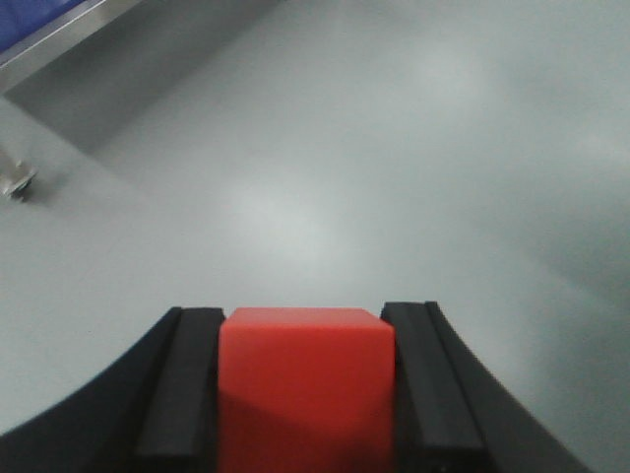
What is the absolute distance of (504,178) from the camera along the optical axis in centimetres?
135.4

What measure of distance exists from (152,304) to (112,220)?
0.875ft

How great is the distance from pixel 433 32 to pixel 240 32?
0.67 metres

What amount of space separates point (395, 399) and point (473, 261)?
1.20 meters

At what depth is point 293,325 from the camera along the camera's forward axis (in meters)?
0.10

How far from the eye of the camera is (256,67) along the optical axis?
1.58m

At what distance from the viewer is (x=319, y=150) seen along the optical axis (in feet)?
4.58

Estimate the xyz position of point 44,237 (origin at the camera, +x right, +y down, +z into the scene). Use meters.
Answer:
(-0.641, 0.055, 1.218)

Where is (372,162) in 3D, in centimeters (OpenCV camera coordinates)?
(19.6, -15.2, 137.8)

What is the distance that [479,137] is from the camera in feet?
4.71

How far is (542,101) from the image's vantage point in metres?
1.52

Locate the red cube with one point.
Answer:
(305, 395)

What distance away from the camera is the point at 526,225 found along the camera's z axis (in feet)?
4.18

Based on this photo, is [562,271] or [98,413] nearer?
[98,413]

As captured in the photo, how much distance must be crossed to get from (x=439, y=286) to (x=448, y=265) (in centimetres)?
6.4

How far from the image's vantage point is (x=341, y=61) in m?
1.60

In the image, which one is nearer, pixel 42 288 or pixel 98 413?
pixel 98 413
